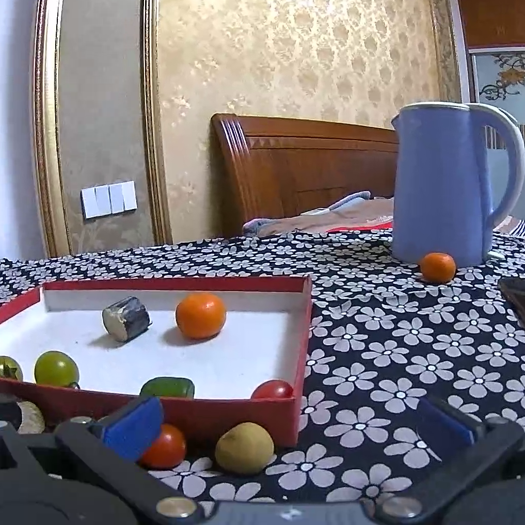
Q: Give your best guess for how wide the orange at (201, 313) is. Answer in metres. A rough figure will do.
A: My estimate is 0.04 m.
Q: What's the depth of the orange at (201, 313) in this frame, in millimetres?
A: Roughly 311 mm from the viewpoint.
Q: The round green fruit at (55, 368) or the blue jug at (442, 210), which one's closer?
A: The round green fruit, it seems.
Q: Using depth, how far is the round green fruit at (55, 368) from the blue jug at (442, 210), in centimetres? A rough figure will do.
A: Straight line: 48 cm.
